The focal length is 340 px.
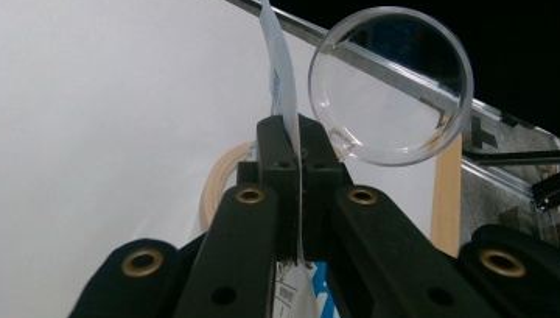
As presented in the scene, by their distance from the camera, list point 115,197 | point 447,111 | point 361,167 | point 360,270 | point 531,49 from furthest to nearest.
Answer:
point 531,49 → point 361,167 → point 115,197 → point 447,111 → point 360,270

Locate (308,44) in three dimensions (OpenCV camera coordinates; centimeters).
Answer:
(3.5, -14.1, 41.4)

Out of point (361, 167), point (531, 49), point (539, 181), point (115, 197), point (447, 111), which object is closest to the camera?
point (447, 111)

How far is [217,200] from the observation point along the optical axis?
0.17 meters

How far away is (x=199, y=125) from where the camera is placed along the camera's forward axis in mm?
303

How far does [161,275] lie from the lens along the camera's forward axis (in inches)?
2.25

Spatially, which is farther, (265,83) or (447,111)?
(265,83)

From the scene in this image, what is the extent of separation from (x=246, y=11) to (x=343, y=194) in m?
0.39

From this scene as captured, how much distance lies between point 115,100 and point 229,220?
264 millimetres

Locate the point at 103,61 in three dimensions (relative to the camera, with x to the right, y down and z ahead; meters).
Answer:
(-0.165, -0.091, 0.305)

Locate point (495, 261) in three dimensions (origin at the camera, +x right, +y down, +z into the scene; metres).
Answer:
(0.040, 0.019, 0.065)

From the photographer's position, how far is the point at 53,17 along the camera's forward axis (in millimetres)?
312

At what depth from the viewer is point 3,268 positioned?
7.92 inches

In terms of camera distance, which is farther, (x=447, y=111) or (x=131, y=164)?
(x=131, y=164)

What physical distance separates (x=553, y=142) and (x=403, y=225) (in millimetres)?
2000

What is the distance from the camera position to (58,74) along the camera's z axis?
28.3 centimetres

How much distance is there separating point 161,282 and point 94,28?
347 millimetres

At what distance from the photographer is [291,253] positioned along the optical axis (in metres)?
0.09

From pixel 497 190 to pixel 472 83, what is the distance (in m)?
1.49

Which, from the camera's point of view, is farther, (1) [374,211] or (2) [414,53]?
(2) [414,53]

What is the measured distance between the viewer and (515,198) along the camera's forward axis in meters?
1.41

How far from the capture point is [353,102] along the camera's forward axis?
0.620 feet

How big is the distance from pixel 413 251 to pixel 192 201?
0.730 feet
